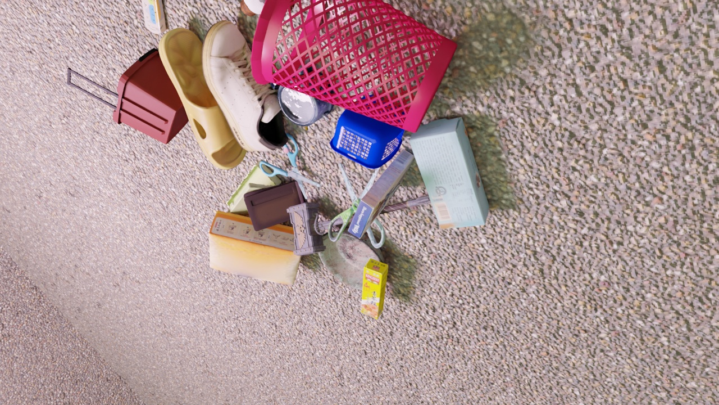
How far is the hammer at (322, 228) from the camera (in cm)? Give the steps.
Edge pixels: (294, 232), (428, 202)
Physical size across the line of sight ≈ 25.3 cm
Size in the image = √((428 - 294)² + (232 - 202)²) = 137 px
Focal length ≈ 520 px
Distance = focal length × physical size / size in the image = 520 × 25.3 / 137 = 96.0 cm
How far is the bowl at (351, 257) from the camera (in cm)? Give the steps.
Edge pixels: (318, 253), (383, 261)
Physical size across the line of sight ≈ 13.4 cm
Size in the image = √((383 - 318)² + (261 - 253)²) = 65 px
Distance = focal length × physical size / size in the image = 520 × 13.4 / 65 = 107.2 cm
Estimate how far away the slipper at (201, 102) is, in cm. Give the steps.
Edge pixels: (173, 29), (230, 169)
Physical size across the line of sight ≈ 27.3 cm
Size in the image = √((230 - 173)² + (169 - 29)²) = 151 px
Distance = focal length × physical size / size in the image = 520 × 27.3 / 151 = 94.0 cm
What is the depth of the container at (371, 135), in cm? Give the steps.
Edge pixels: (335, 128), (398, 150)
Physical size across the line of sight ≈ 10.2 cm
Size in the image = √((398 - 335)² + (150 - 128)²) = 67 px
Distance = focal length × physical size / size in the image = 520 × 10.2 / 67 = 79.2 cm
